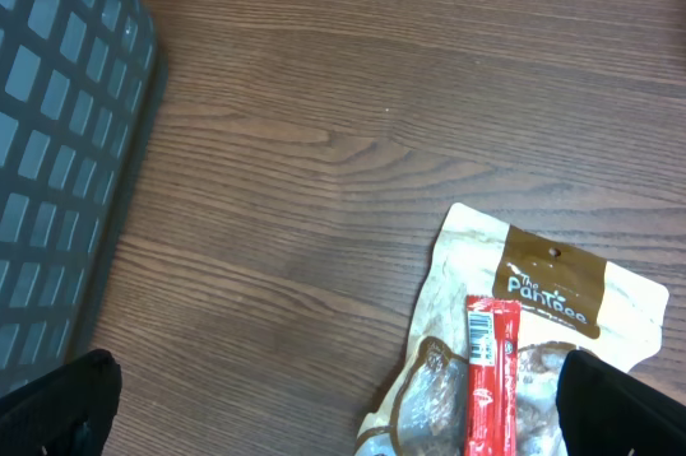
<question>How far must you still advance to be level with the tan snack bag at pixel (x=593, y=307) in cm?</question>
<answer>about 15.0 cm</answer>
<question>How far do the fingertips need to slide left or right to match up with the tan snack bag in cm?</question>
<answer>17.1 cm right</answer>
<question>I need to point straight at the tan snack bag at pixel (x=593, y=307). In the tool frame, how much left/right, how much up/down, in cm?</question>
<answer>17.1 cm right, then 9.4 cm down</answer>
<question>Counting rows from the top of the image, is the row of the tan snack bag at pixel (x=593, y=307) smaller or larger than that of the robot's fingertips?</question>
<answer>smaller</answer>
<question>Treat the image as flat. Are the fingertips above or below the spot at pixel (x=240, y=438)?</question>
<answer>above</answer>
